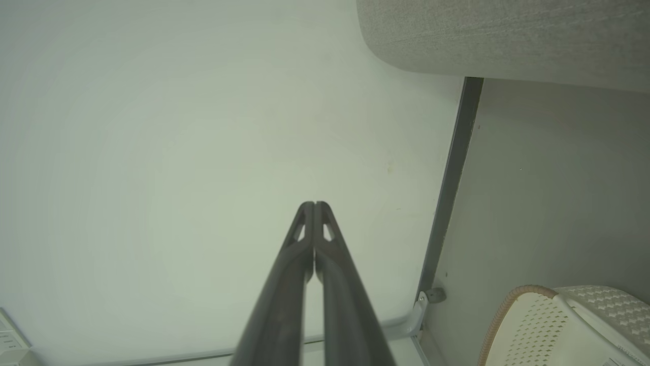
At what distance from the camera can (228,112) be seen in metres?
0.510

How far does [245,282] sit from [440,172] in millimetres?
648

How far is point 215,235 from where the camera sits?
650mm

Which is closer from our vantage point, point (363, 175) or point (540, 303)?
point (540, 303)

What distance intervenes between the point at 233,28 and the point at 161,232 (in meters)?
0.491

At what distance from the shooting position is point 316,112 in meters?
0.539

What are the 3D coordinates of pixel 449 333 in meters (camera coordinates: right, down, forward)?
(0.412, 0.436, 0.806)

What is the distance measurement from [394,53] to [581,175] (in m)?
0.376

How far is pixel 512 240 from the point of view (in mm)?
543

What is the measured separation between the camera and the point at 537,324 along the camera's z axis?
16.43 inches

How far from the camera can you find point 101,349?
76.9 centimetres

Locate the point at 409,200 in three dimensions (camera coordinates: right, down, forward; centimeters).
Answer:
(23.5, -0.4, 69.7)

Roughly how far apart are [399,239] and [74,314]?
98.2cm

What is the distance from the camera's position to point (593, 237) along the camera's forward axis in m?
0.385

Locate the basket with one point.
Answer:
(563, 325)

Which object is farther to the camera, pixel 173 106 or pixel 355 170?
pixel 355 170

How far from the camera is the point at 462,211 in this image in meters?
0.697

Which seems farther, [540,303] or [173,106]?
[173,106]
